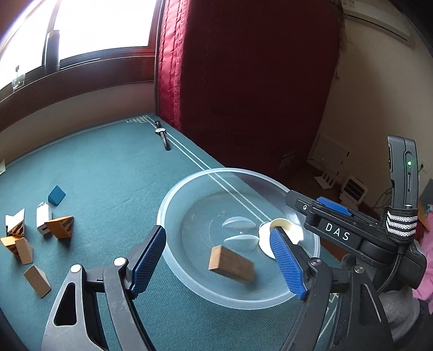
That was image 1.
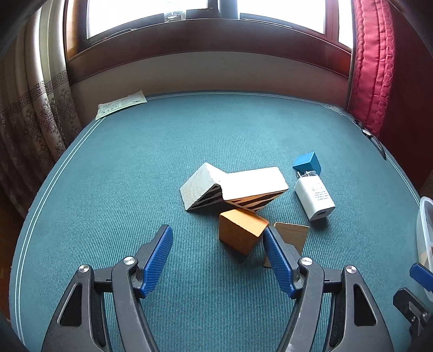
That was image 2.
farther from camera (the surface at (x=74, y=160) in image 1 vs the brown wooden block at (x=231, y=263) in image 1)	the surface at (x=74, y=160) in image 1
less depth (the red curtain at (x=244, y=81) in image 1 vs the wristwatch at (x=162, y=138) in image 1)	the wristwatch
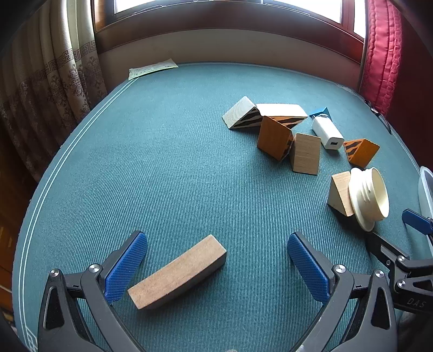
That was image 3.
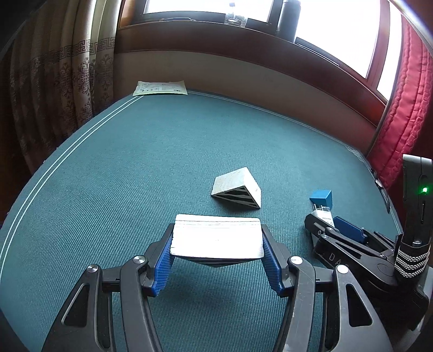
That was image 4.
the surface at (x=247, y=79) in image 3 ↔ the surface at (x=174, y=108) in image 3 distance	18.8 cm
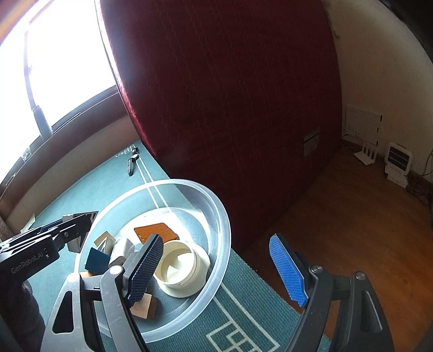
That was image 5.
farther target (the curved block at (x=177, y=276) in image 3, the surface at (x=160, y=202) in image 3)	the surface at (x=160, y=202) in image 3
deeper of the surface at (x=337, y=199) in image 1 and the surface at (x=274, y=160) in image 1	the surface at (x=337, y=199) in image 1
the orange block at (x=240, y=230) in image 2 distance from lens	11.2 cm
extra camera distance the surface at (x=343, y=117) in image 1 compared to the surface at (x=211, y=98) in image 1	83.9 cm
